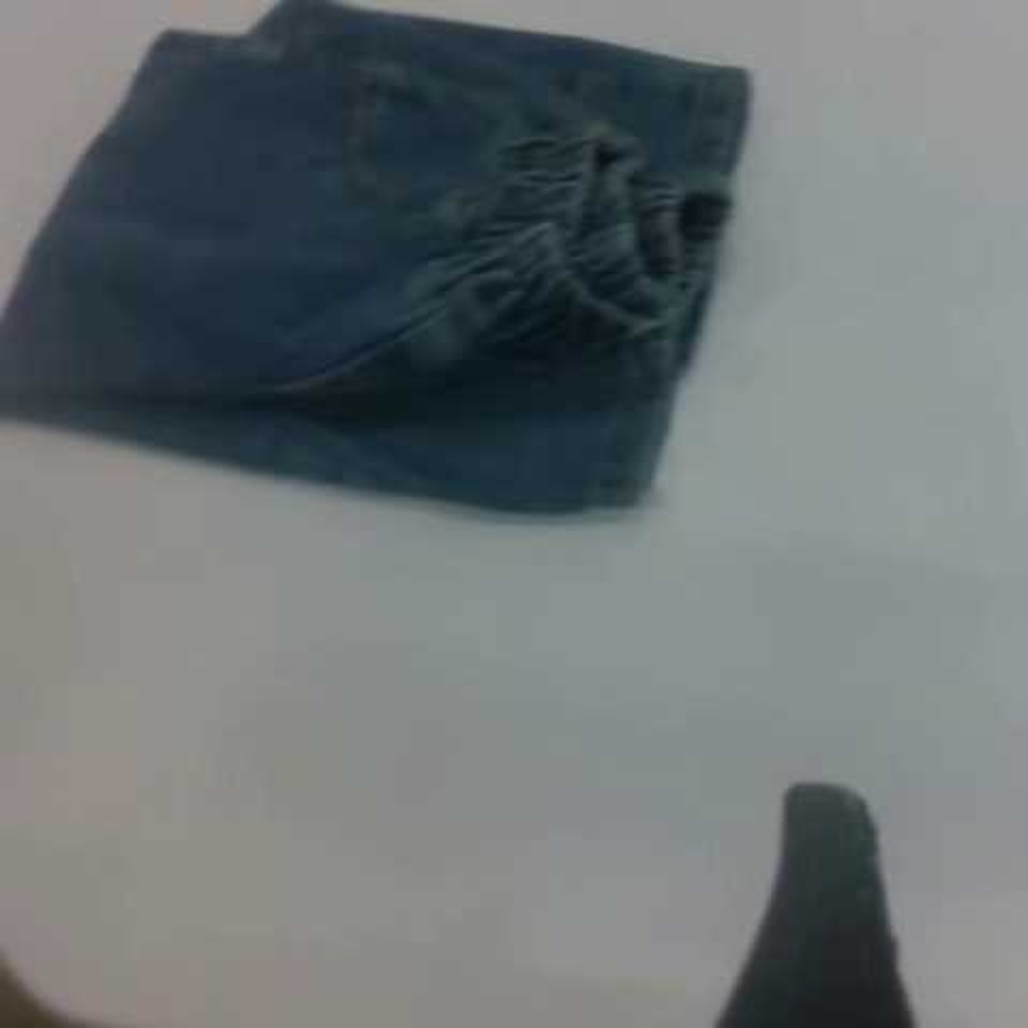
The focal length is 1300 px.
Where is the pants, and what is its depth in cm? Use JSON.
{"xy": [367, 279], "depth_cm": 48.6}
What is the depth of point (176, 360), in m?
0.493
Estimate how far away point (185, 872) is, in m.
0.410
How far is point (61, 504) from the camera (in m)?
0.484
